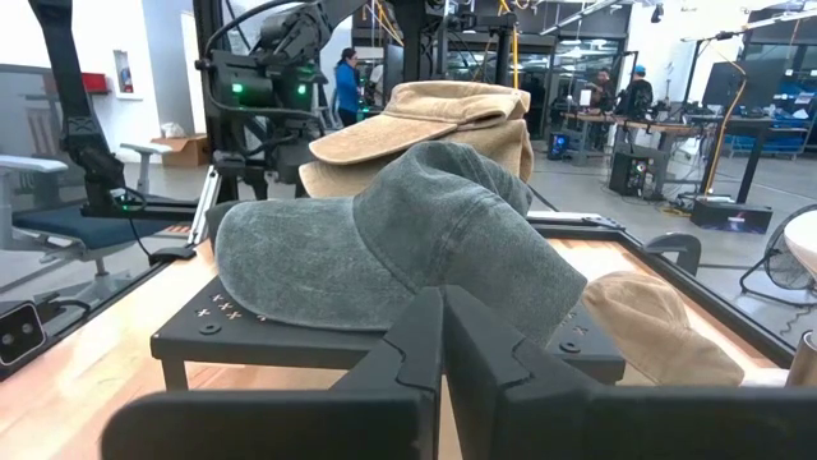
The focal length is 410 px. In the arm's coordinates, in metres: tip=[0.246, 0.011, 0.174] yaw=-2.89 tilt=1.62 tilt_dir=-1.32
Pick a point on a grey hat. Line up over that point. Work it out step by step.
Grey hat: at (327, 261)
Going straight down, the gripper lands: below the picture
Gap right in the picture ≈ -0.049 m
Gap up in the picture ≈ 0.100 m
Picture right, in the arm's axes = (cos(yaw), sin(yaw)) = (cos(-2.89), sin(-2.89)) = (-0.969, -0.249)
Picture up, in the arm's axes = (-sin(yaw), cos(yaw)) = (0.249, -0.969)
Move = gap right · picture right + gap up · picture up = -0.049 · (-0.969, -0.249) + 0.100 · (0.249, -0.969) = (0.072, -0.085) m
Target = tip + move = (0.246, 0.011) + (0.072, -0.085) = (0.318, -0.074) m
Distance to move = √(0.072² + (-0.085)²) = 0.111 m
Lined up to begin with (within 0.02 m)? 0.111 ≥ 0.02, so no
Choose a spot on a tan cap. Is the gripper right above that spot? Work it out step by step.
Tan cap: at (501, 141)
Going straight down, the gripper lands: below the picture
Gap right in the picture ≈ 0.059 m
Gap up in the picture ≈ 0.210 m
Picture right, in the arm's axes = (cos(yaw), sin(yaw)) = (cos(-2.89), sin(-2.89)) = (-0.969, -0.249)
Picture up, in the arm's axes = (-sin(yaw), cos(yaw)) = (0.249, -0.969)
Move = gap right · picture right + gap up · picture up = 0.059 · (-0.969, -0.249) + 0.210 · (0.249, -0.969) = (-0.005, -0.218) m
Target = tip + move = (0.246, 0.011) + (-0.005, -0.218) = (0.241, -0.207) m
Distance to move = √((-0.005)² + (-0.218)²) = 0.218 m
Lined up (within 0.02 m)? 0.218 ≥ 0.02, so no
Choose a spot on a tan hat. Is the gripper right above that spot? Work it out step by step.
Tan hat: at (633, 304)
Going straight down, the gripper lands: below the picture
Gap right in the picture ≈ 0.215 m
Gap up in the picture ≈ 0.255 m
Picture right, in the arm's axes = (cos(yaw), sin(yaw)) = (cos(-2.89), sin(-2.89)) = (-0.969, -0.249)
Picture up, in the arm's axes = (-sin(yaw), cos(yaw)) = (0.249, -0.969)
Move = gap right · picture right + gap up · picture up = 0.215 · (-0.969, -0.249) + 0.255 · (0.249, -0.969) = (-0.145, -0.301) m
Target = tip + move = (0.246, 0.011) + (-0.145, -0.301) = (0.101, -0.290) m
Distance to move = √((-0.145)² + (-0.301)²) = 0.334 m
Lined up (within 0.02 m)? 0.334 ≥ 0.02, so no
